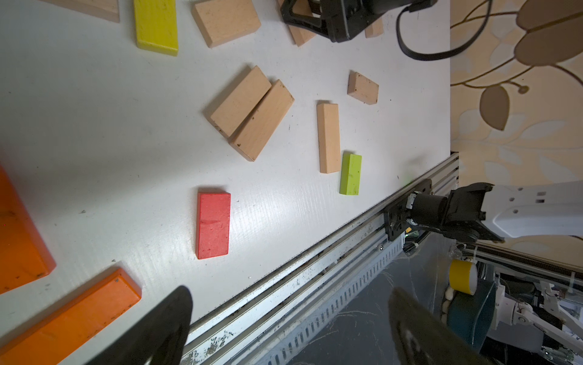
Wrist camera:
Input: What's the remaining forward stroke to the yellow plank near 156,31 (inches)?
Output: Still 5.2 inches.
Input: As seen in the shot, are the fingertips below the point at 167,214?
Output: Yes.
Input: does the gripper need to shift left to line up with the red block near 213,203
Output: Yes
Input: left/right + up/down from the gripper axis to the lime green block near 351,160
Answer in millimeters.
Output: To line the gripper up with the lime green block near 351,160 in its own frame, it should move 93 millimeters right and 25 millimeters down.
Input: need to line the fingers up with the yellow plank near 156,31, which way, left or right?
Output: The answer is left.
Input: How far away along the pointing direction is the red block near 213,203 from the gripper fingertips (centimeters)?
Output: Roughly 10.5 centimeters.
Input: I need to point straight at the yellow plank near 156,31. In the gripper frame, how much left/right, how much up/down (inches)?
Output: The alignment correction needed for the yellow plank near 156,31 in the gripper's own frame is 4.2 inches left and 4.5 inches up.
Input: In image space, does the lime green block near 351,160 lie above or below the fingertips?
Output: In the photo, the lime green block near 351,160 is above the fingertips.
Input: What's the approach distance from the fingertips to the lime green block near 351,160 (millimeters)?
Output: Approximately 227 millimeters.
